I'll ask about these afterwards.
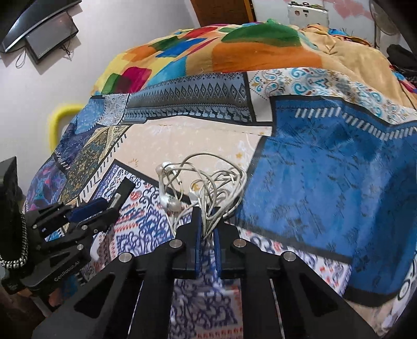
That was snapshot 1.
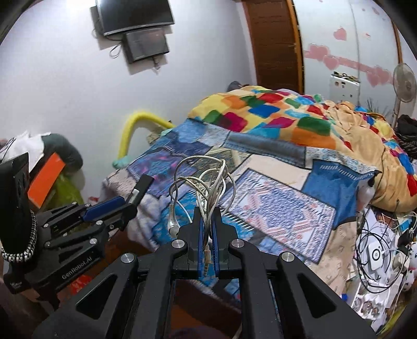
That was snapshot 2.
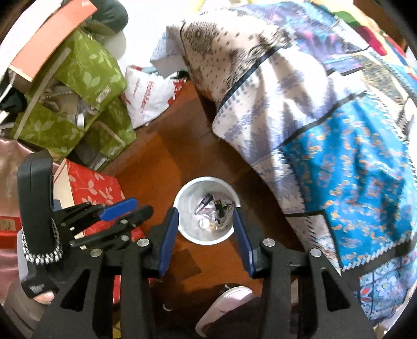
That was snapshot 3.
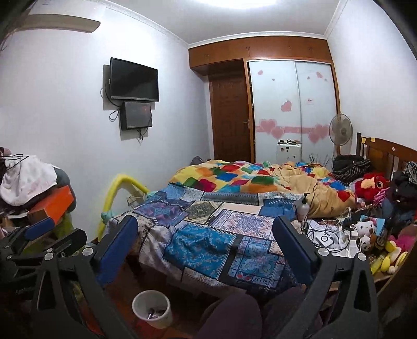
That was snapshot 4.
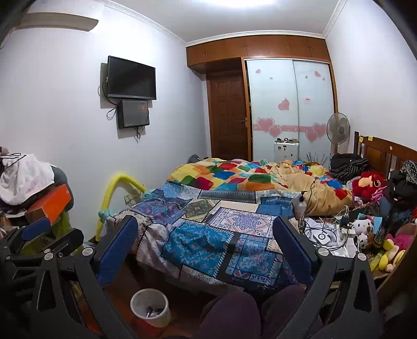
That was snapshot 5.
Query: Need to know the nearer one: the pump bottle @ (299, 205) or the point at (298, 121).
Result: Between the pump bottle @ (299, 205) and the point at (298, 121), the one closer to the camera is the pump bottle @ (299, 205).
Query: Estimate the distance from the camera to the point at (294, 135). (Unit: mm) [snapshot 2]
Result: Seen from the camera, the point at (294, 135) lies at a depth of 534 millimetres.
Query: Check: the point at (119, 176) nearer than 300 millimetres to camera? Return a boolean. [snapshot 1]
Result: True
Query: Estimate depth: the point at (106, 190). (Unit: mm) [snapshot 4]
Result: Relative to the camera, the point at (106, 190) sits at a depth of 1283 millimetres.
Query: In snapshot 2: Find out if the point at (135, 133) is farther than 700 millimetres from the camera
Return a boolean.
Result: True
